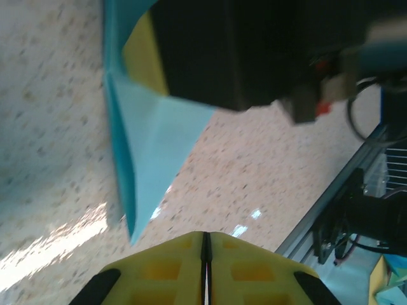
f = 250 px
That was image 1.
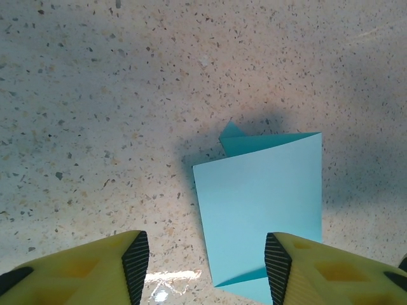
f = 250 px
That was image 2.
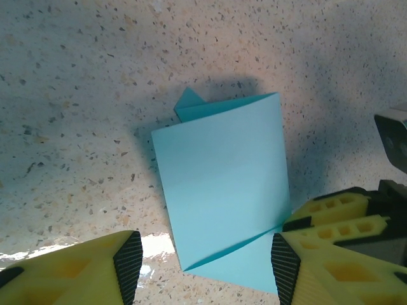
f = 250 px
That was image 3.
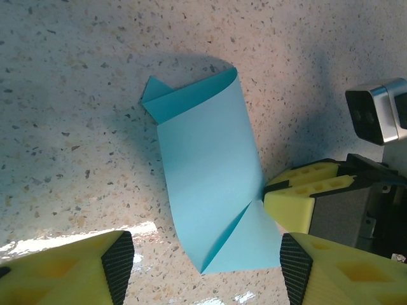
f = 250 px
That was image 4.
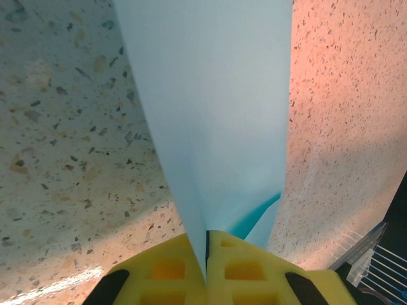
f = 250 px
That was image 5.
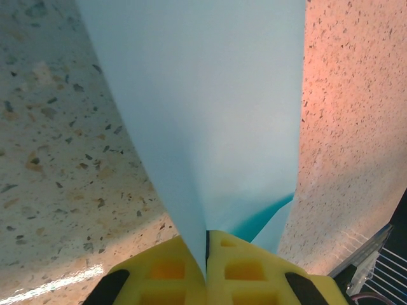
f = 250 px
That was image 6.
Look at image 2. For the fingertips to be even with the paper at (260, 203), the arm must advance 7.3 cm.
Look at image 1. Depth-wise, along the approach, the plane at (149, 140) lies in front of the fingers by 7.0 cm.
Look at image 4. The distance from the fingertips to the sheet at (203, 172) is 7.3 cm.
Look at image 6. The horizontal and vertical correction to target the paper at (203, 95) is 0.2 cm to the left and 4.9 cm up.
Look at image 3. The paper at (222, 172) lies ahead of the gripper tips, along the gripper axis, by 7.2 cm.
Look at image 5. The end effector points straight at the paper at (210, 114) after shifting 0.1 cm to the right and 3.7 cm up.
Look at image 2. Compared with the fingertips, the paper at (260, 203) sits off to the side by 3.8 cm to the right.
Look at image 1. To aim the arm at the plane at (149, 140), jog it 3.5 cm to the left and 1.1 cm up.
